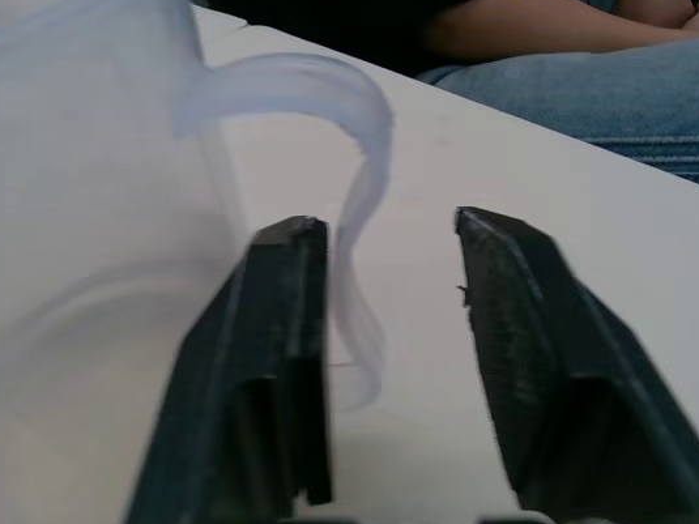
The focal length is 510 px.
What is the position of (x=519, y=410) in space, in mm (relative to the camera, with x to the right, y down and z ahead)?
(22, 19, 68)

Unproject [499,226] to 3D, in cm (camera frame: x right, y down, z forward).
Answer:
(2.3, -0.6, 8.0)

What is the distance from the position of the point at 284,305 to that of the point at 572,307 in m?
0.036

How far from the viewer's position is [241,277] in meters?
0.068

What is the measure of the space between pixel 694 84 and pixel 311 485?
1.408 feet

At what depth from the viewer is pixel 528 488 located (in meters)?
0.068

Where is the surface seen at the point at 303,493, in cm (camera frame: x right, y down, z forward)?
(-0.7, 3.3, 7.3)

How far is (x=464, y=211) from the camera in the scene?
0.313ft

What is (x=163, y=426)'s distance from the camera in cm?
5.9

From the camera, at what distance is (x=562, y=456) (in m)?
0.064

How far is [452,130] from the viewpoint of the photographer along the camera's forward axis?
0.622 feet

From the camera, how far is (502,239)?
76mm

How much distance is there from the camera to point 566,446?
0.207 feet

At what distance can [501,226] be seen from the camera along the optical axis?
0.080 meters
